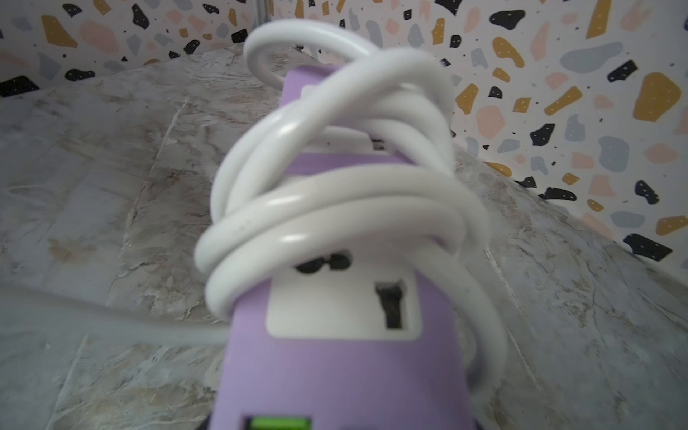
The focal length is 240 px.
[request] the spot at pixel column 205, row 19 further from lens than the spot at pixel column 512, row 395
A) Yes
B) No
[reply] A) Yes
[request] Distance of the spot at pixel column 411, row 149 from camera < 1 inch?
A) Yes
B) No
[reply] B) No
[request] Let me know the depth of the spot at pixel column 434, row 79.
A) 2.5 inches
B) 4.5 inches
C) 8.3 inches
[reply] A) 2.5 inches
